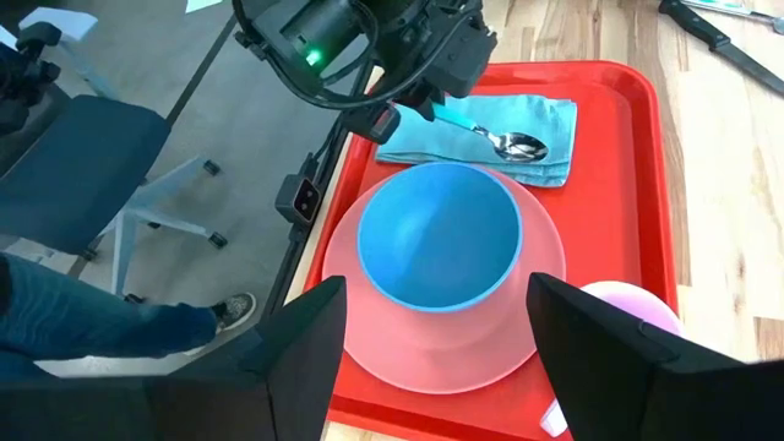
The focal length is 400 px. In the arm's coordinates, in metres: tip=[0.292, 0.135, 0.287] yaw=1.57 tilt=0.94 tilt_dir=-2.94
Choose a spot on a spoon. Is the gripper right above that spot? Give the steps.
Spoon: at (518, 147)
Going straight down, the gripper lands at: (496, 410)
Gap right in the picture ≈ 0.059 m
Gap up in the picture ≈ 0.278 m
Picture right, in the arm's axes = (cos(yaw), sin(yaw)) = (cos(1.57), sin(1.57)) = (0.001, 1.000)
Picture up, in the arm's axes = (-sin(yaw), cos(yaw)) = (-1.000, 0.001)
Move = gap right × picture right + gap up × picture up = 0.059 × (0.001, 1.000) + 0.278 × (-1.000, 0.001) = (-0.278, 0.059) m
New position = tip + move = (0.292, 0.135) + (-0.278, 0.059) = (0.014, 0.194) m
Length of the move = √((-0.278)² + 0.059²) = 0.284 m
Lined up (within 0.02 m)? 0.284 ≥ 0.02, so no
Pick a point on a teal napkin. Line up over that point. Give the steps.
Teal napkin: at (425, 141)
Going straight down, the gripper lands at: (496, 410)
Gap right in the picture ≈ -0.051 m
Gap up in the picture ≈ 0.309 m
Picture right, in the arm's axes = (cos(yaw), sin(yaw)) = (cos(1.57), sin(1.57)) = (0.001, 1.000)
Picture up, in the arm's axes = (-sin(yaw), cos(yaw)) = (-1.000, 0.001)
Move = gap right × picture right + gap up × picture up = -0.051 × (0.001, 1.000) + 0.309 × (-1.000, 0.001) = (-0.309, -0.051) m
New position = tip + move = (0.292, 0.135) + (-0.309, -0.051) = (-0.017, 0.084) m
Length of the move = √((-0.309)² + (-0.051)²) = 0.313 m
Already lined up (within 0.02 m)? 0.313 ≥ 0.02, so no
